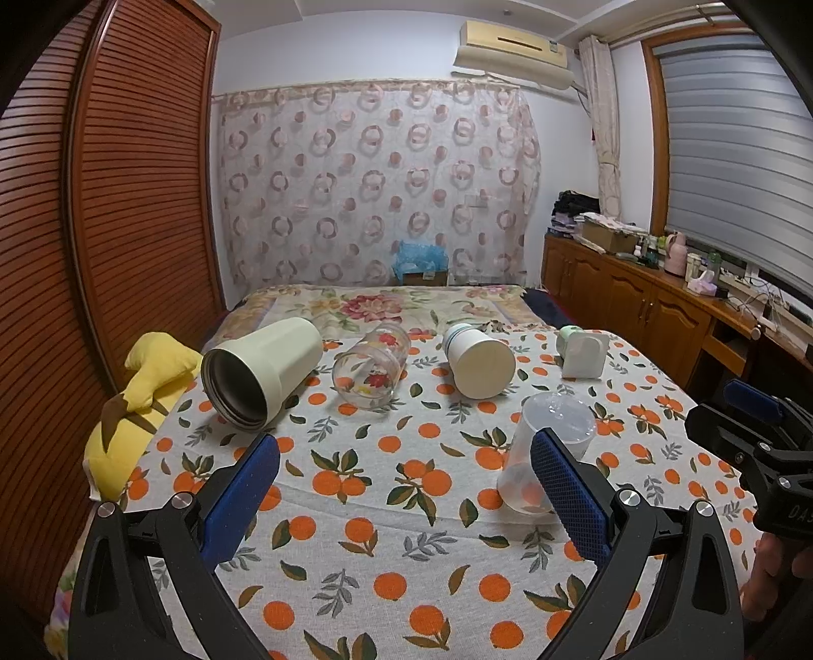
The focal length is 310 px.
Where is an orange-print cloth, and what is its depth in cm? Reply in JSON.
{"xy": [387, 507], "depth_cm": 21.7}
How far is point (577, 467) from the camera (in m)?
0.077
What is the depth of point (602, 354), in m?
0.354
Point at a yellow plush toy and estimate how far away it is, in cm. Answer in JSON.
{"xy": [143, 407], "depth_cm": 39.2}
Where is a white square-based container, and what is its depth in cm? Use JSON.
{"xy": [581, 353], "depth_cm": 35.8}
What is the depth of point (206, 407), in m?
0.310
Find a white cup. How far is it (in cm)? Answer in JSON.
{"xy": [477, 361], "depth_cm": 31.9}
